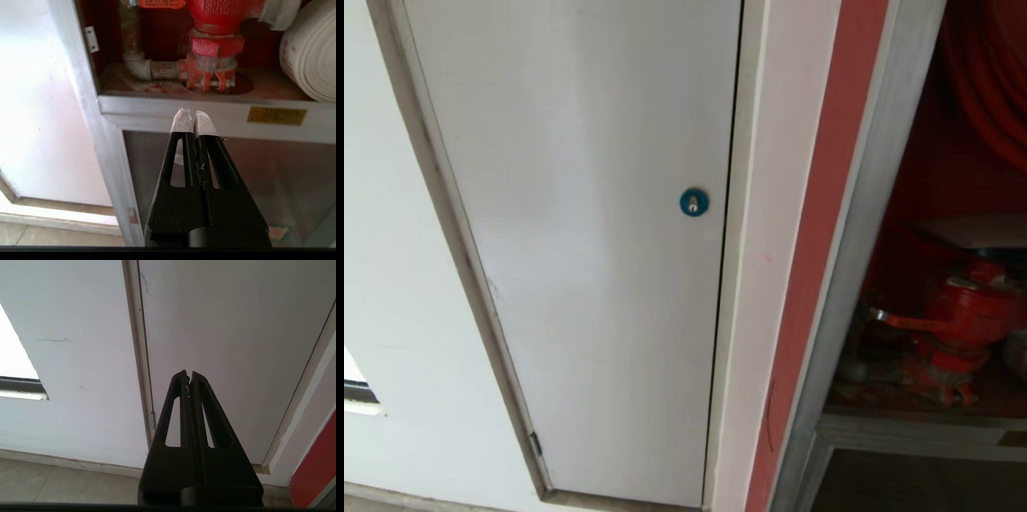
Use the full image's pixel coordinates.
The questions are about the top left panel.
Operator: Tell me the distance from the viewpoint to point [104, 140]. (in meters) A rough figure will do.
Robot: 0.48
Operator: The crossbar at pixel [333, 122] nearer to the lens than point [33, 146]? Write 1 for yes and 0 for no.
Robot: 1
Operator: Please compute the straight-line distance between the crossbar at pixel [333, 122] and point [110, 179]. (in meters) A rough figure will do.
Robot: 0.48
